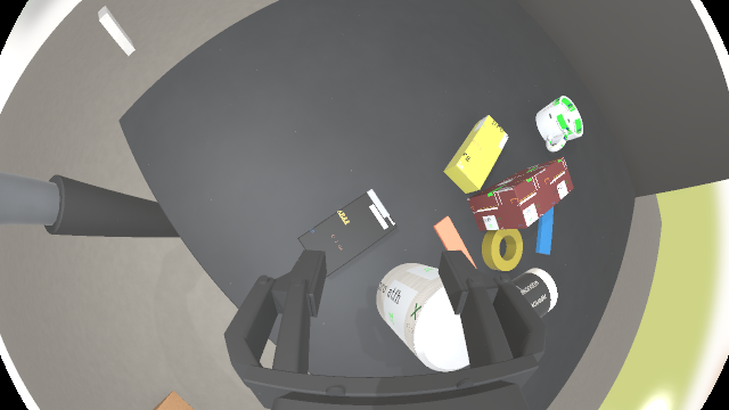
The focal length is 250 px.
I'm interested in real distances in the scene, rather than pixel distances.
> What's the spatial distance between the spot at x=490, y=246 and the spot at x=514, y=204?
2.9 inches.
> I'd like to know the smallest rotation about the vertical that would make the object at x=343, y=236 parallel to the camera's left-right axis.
35°.
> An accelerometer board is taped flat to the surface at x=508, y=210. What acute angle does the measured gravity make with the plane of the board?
0°.
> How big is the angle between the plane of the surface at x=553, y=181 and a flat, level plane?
0°.
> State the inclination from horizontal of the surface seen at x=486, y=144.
0°.
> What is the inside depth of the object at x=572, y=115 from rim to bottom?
2.3 inches.
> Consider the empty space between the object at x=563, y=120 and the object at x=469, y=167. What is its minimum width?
3.9 inches.
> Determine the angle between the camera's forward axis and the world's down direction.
13°.
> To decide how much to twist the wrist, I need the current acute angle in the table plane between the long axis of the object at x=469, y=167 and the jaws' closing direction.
51°.
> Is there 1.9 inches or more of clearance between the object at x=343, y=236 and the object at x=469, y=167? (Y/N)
Y.
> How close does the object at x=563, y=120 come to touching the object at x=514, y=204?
2.4 inches.
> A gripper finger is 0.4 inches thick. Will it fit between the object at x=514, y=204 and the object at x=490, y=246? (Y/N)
N.
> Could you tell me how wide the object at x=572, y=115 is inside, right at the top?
2.5 inches.
